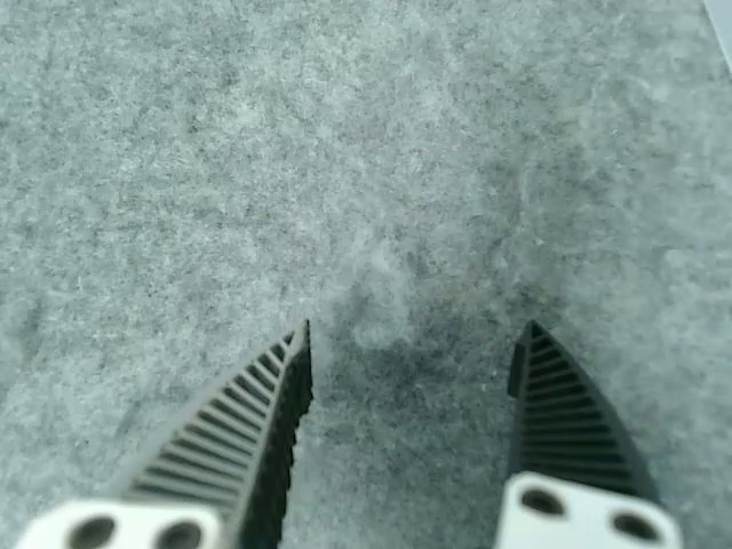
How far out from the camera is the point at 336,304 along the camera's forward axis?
0.521 feet

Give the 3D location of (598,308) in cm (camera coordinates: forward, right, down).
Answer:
(15.4, 7.0, 0.9)

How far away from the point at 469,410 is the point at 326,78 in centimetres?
11.6

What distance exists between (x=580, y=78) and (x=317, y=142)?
87 mm

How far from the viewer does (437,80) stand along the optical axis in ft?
0.56

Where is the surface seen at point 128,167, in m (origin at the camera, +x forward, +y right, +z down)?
(0.166, -0.076, -0.036)

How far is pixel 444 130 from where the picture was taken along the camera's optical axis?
16.5 centimetres

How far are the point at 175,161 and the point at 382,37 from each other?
0.263 ft

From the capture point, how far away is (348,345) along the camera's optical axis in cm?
15.7

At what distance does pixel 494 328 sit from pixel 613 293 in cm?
3.7

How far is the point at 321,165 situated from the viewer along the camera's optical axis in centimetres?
16.4

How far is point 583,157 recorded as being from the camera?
0.536ft

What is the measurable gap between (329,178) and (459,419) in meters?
0.08

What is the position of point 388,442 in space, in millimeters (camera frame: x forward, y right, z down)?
(150, 7, 47)

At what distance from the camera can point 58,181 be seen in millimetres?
166

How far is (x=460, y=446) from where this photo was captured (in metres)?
0.15

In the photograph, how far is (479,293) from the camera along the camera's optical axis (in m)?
0.16

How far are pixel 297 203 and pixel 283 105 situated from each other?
0.04 metres
